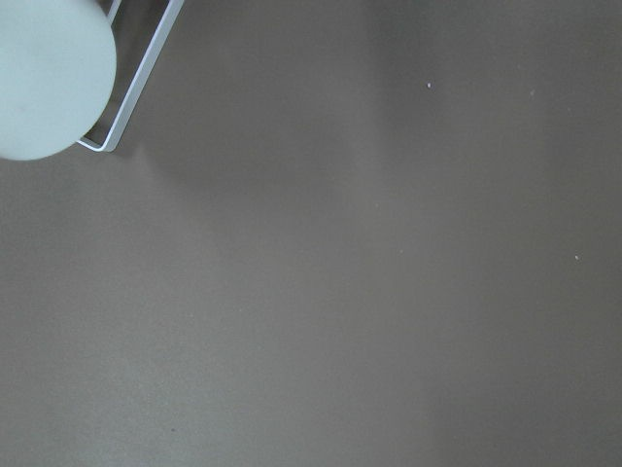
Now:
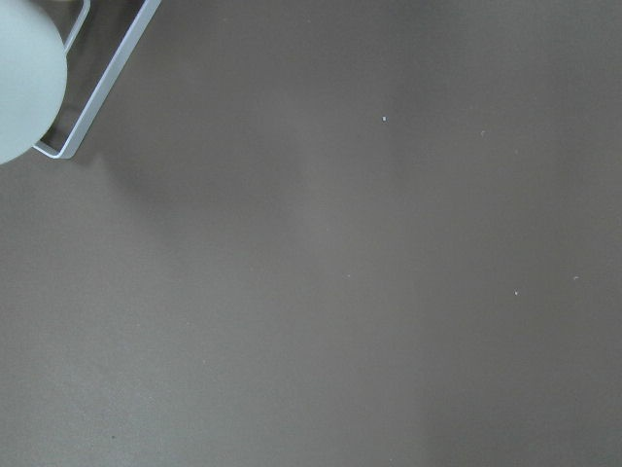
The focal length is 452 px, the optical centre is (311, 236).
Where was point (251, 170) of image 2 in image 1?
[295, 150]
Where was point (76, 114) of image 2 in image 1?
[115, 105]
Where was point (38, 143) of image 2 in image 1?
[82, 138]
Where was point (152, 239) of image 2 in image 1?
[199, 228]
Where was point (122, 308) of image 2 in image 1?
[174, 300]
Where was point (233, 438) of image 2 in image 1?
[293, 424]
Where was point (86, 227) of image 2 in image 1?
[133, 219]
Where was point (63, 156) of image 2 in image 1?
[106, 148]
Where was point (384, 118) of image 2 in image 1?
[429, 84]
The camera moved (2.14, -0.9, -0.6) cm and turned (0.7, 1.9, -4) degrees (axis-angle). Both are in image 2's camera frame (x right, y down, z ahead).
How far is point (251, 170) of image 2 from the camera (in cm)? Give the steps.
Same point in image 1: (295, 150)
Lens distortion: small
Corrected for the turn = (295, 150) rotated by (-0.7, -1.9, 4) degrees = (286, 154)
Shift in x = 286 - 251 = 35 px
Pixels from centre = 286 - 311 = -25 px
Depth = (focal length · move right - pixels from centre · move ahead) / shift = (452 · 2.14 - (-25) · (-0.6)) / 35 = (967.28 - 15) / 35 = 952.28 / 35 = 27.2 cm
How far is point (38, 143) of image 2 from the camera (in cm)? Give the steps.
Same point in image 1: (82, 138)
Lens distortion: small
Corrected for the turn = (82, 138) rotated by (-0.7, -1.9, 4) degrees = (71, 126)
Shift in x = 71 - 38 = 33 px
Pixels from centre = 71 - 311 = -240 px
Depth = (focal length · move right - pixels from centre · move ahead) / shift = (452 · 2.14 - (-240) · (-0.6)) / 33 = (967.28 - 144) / 33 = 823.28 / 33 = 24.9 cm
